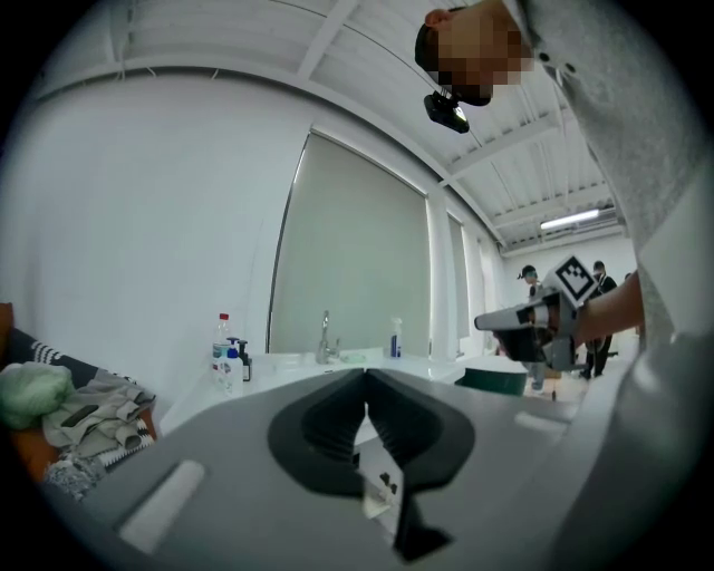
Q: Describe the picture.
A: A fisheye view from a gripper shows a white room with a faucet and bottles on a white counter, a pile of cloth on the left, a person leaning in on the right, and other people in the background.
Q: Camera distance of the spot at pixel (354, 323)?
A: about 45.4 inches
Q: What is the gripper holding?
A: A thin whitish piece with dark marks shows between the jaws, but it's unclear whether it is being held.
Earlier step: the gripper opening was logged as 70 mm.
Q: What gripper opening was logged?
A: The logged gripper opening was 70 mm.
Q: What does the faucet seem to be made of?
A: It seems to be made of shiny metal.
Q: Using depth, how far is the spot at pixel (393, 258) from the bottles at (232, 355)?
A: about 51.9 inches
